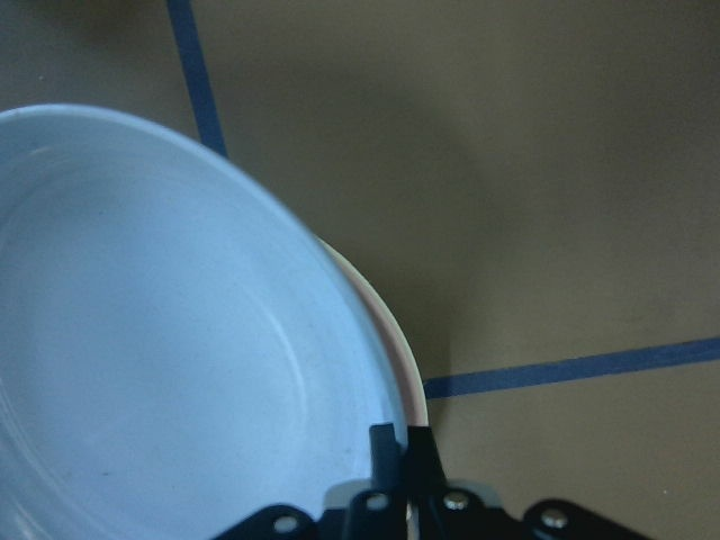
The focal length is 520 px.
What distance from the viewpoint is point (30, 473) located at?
0.720 ft

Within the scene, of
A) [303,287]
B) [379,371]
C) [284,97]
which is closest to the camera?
[379,371]

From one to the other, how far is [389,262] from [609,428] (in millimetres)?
121

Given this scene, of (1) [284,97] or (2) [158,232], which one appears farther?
(1) [284,97]

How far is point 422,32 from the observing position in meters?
0.204

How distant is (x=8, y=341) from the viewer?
20.8cm

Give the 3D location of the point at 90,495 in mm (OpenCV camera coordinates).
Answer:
(-115, 95, 220)

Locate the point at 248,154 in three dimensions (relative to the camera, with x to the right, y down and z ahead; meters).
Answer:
(-0.049, -0.049, 0.223)

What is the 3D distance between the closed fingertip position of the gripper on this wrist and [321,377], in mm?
47

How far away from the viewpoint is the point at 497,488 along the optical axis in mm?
243

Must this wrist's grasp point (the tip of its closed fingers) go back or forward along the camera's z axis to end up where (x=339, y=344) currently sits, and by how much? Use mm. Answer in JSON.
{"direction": "forward", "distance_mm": 27}

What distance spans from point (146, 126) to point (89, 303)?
0.246 feet

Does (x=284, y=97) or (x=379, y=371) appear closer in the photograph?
(x=379, y=371)

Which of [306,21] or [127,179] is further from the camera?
[306,21]

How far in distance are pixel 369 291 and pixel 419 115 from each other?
75mm

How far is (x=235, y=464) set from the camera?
0.679ft

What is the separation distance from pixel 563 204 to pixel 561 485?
0.421 feet

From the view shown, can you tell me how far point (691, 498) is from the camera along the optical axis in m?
0.232

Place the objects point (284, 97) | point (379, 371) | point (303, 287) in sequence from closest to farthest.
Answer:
1. point (379, 371)
2. point (303, 287)
3. point (284, 97)

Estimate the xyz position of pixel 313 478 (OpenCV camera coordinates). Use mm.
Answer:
(-19, 79, 198)

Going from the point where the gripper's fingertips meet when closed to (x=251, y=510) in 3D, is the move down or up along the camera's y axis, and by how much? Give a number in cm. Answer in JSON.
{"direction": "down", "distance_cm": 3.8}

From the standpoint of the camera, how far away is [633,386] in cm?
22.4

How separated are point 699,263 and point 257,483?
0.197 m

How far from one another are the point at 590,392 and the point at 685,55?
13.9 cm

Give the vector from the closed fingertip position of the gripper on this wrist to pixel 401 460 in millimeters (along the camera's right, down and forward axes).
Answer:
(-2, -8, -24)

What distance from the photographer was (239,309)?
0.667 ft

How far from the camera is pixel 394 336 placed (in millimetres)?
220
